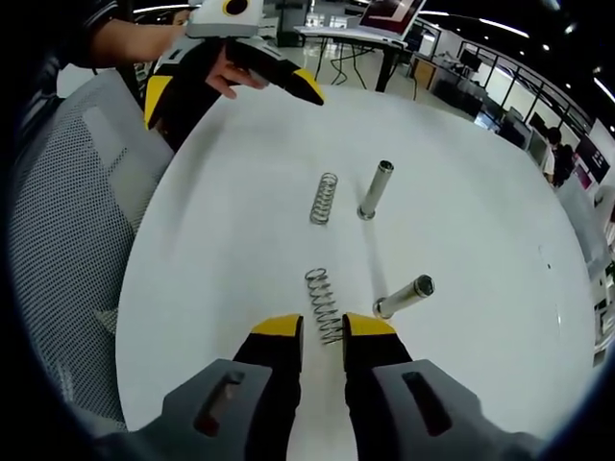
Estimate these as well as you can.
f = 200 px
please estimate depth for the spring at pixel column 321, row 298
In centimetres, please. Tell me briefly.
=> Measured from the camera, the spring at pixel column 321, row 298 is 13.5 centimetres away.
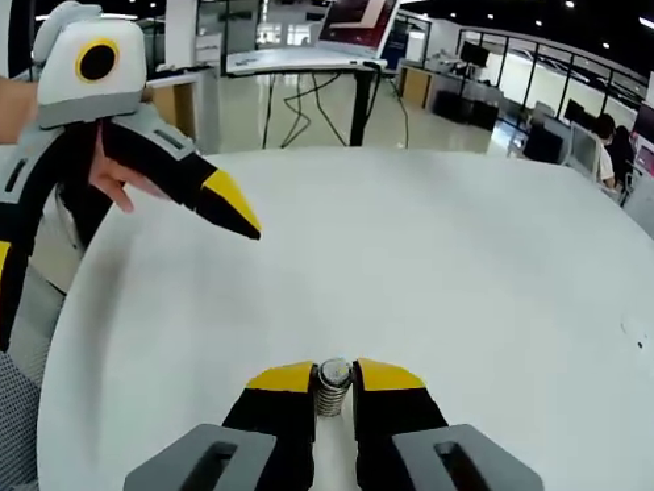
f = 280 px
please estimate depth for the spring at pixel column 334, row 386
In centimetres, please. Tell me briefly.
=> Measured from the camera, the spring at pixel column 334, row 386 is 11.0 centimetres away.
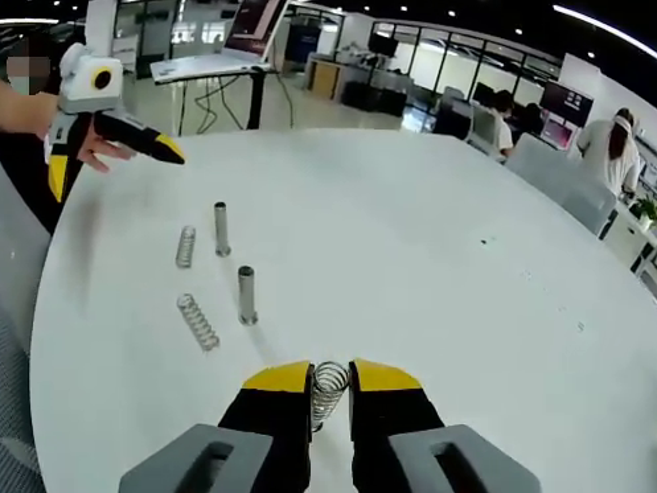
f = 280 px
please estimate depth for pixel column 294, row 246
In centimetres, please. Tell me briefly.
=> Measured from the camera, pixel column 294, row 246 is 30.8 centimetres away.
